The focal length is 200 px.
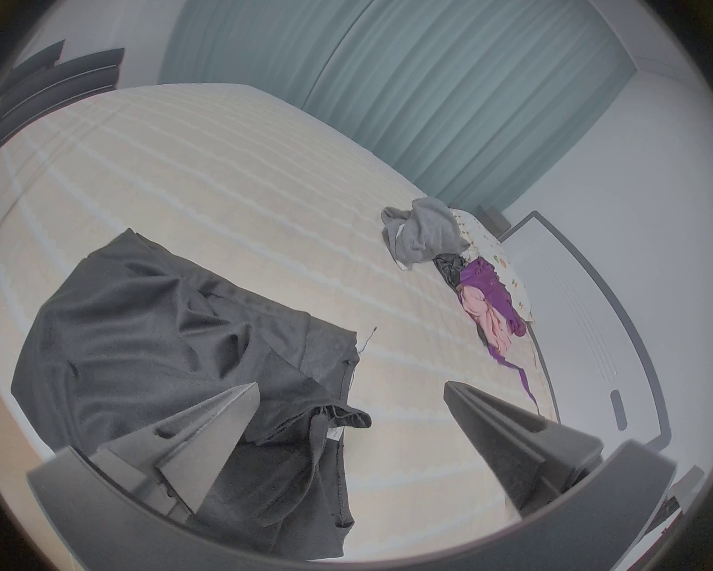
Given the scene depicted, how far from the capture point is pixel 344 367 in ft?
0.670

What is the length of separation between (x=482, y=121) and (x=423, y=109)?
41.6 cm

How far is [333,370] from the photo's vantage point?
0.629ft

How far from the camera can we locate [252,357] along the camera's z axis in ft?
0.472

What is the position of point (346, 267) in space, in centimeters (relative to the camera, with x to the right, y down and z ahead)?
(-1.6, -2.8, 31.5)

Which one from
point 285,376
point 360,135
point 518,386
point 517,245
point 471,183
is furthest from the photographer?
point 471,183

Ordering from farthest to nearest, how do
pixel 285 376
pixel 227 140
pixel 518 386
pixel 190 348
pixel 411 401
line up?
pixel 518 386 → pixel 227 140 → pixel 411 401 → pixel 285 376 → pixel 190 348

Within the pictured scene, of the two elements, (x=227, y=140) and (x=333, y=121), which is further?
(x=333, y=121)

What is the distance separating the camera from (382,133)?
1.201 meters

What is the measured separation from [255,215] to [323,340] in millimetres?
208

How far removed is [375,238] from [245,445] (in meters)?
0.396

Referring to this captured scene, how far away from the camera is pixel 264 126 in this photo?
491 mm

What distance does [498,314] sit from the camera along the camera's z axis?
1.480 ft

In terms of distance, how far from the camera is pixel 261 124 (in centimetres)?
48.8

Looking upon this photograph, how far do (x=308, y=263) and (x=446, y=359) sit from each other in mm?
280

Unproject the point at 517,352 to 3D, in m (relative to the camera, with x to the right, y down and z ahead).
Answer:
(0.551, 0.225, 0.559)

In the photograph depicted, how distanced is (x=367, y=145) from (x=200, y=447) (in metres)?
1.627

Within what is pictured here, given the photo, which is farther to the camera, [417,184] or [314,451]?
[417,184]

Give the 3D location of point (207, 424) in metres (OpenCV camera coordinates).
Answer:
(-0.052, 0.049, 0.051)

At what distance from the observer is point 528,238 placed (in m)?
1.031

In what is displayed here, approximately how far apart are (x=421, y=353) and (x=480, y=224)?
3.759ft

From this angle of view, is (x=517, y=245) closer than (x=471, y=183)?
Yes

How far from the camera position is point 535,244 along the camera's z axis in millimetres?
969
